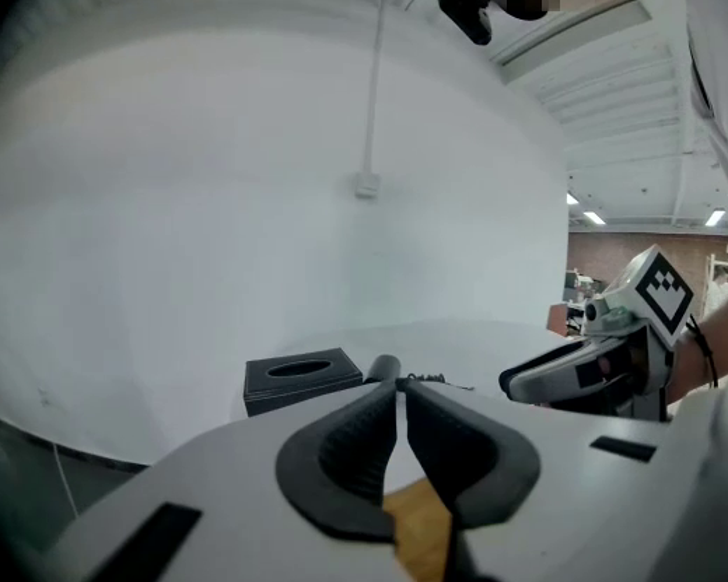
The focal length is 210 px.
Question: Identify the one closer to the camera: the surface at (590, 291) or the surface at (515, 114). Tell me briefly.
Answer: the surface at (515, 114)

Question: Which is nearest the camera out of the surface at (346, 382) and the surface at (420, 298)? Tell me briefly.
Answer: It looks like the surface at (346, 382) is nearer.

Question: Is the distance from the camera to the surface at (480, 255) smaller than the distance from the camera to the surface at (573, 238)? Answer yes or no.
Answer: yes

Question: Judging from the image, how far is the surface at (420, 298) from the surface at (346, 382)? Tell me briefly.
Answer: I get 65.8 centimetres.

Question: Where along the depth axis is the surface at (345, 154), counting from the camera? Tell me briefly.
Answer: 72.4 centimetres or so.

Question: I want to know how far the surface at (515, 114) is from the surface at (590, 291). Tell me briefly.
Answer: Looks like 357.0 centimetres.

